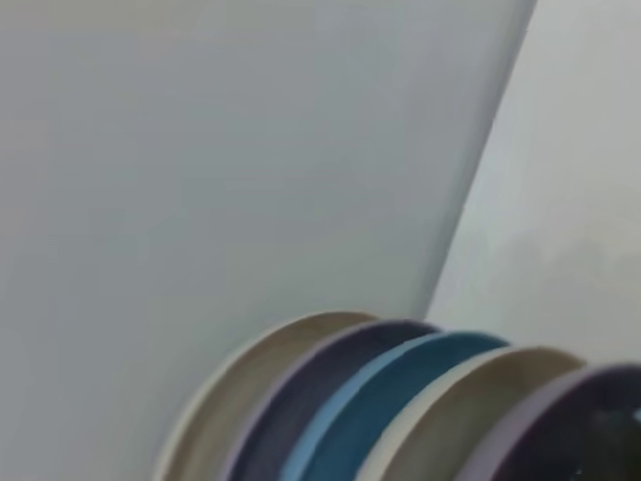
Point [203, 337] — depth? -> 0.414 meters
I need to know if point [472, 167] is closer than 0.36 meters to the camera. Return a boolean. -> false
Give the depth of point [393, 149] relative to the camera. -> 0.491 meters
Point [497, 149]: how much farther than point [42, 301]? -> 0.197 meters
